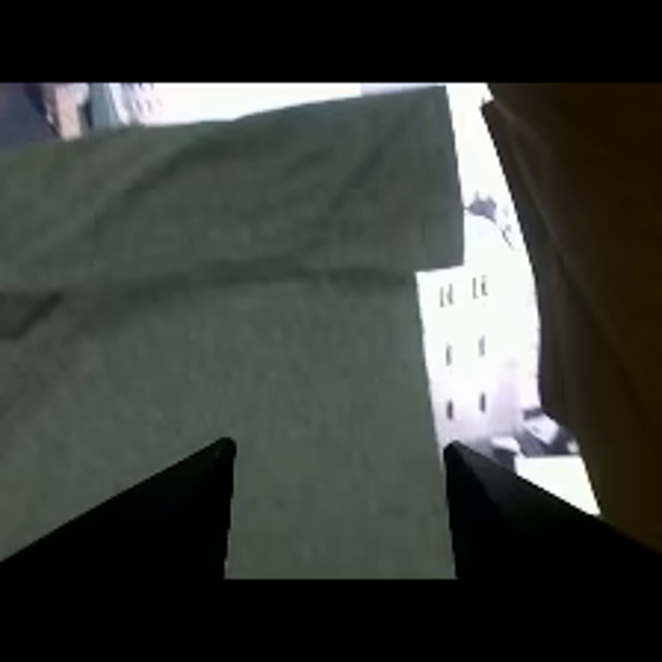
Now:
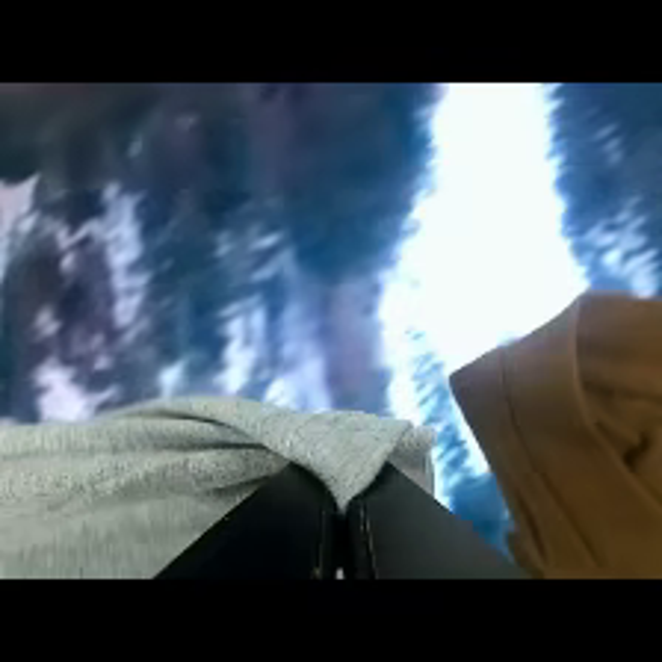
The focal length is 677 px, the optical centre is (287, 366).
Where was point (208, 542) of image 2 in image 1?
on the gripper
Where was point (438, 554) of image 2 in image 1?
on the gripper
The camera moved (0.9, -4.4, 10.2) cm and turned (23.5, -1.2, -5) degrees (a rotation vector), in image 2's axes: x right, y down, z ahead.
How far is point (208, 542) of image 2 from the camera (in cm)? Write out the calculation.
In image 1: it moves with the camera, so can't triangulate
Estimated depth: about 11.4 cm
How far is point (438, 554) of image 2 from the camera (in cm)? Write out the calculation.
In image 1: it moves with the camera, so can't triangulate
Estimated depth: about 11.0 cm
